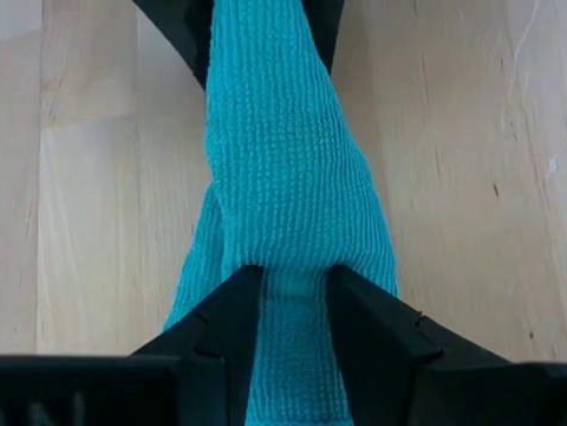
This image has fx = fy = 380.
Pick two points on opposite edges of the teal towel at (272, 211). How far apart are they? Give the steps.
Actual size ~ 5.8 cm
Opposite edges: (203, 201), (386, 229)
Size in the image = sqrt((386 - 203)**2 + (229 - 201)**2) = 185 px
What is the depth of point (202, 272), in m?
0.117
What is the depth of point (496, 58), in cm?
12.9
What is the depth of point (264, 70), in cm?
10.7
